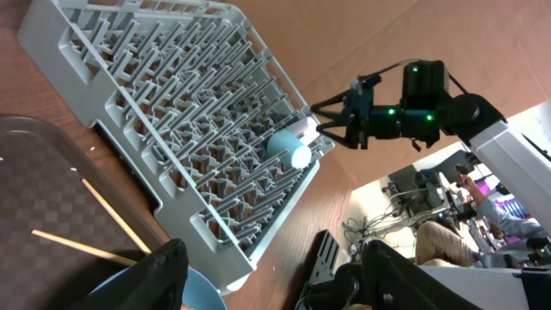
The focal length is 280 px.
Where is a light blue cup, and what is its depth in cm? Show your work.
Pixel: (284, 140)
Opposite edges: (283, 163), (295, 137)
Apparent size = sqrt((295 - 283)**2 + (163 - 137)**2) = 29 px
Actual size ~ 6.5 cm
Distance = focal length * actual size / apparent size = 280 * 6.5 / 29 = 62.8 cm
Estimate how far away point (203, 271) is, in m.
0.409
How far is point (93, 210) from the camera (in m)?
0.347
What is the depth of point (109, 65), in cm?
44.8
